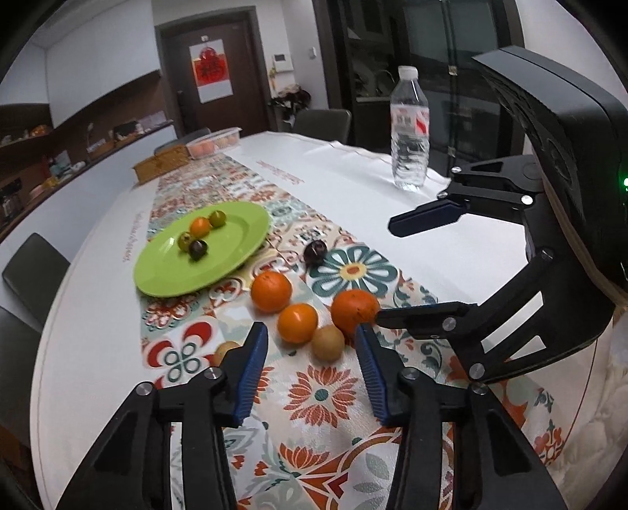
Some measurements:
does the spot at [353, 291] sit closer to the lens than the spot at [187, 244] does Yes
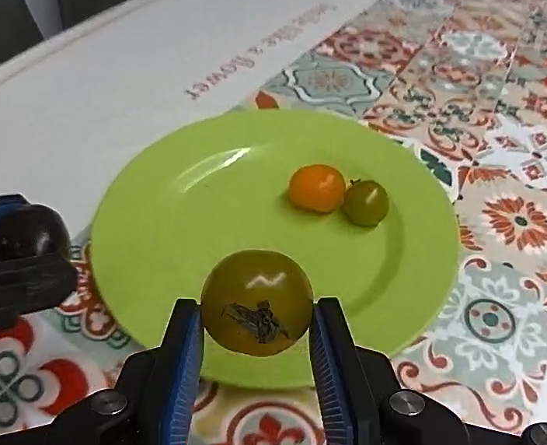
does the spot at [136, 396] sit closer to the lens than the spot at [534, 145] does Yes
